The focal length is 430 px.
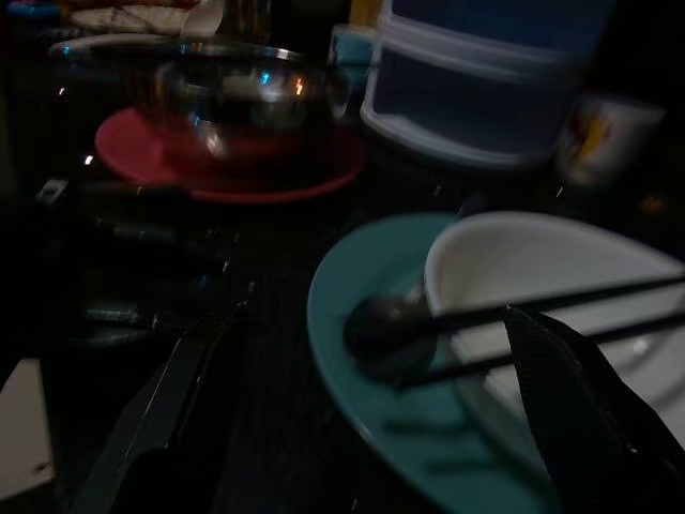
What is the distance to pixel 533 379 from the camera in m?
0.09

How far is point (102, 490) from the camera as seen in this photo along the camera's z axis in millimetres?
58

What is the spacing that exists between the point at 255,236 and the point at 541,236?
16.9 centimetres

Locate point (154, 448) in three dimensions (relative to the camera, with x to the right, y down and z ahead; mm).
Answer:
(-27, 30, 63)

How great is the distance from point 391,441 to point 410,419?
0.047 ft

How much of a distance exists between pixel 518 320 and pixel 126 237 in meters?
0.16

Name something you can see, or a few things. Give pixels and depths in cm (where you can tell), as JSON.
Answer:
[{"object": "red plate", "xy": [230, 170], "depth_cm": 29.9}, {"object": "steel bowl", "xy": [230, 91]}]

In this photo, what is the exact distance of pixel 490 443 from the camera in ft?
0.54

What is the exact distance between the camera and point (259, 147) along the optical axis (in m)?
0.29

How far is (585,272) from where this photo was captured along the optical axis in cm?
21.4

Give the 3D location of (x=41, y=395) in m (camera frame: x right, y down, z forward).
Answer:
(-0.115, 0.058, 0.165)

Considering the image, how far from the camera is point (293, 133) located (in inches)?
11.57

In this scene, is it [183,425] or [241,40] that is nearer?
[183,425]

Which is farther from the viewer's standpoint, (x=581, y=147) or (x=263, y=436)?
(x=581, y=147)

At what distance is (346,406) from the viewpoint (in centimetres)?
16.6

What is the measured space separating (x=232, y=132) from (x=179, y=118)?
0.04 meters

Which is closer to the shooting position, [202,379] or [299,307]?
[202,379]

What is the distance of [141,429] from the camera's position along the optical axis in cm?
6.6
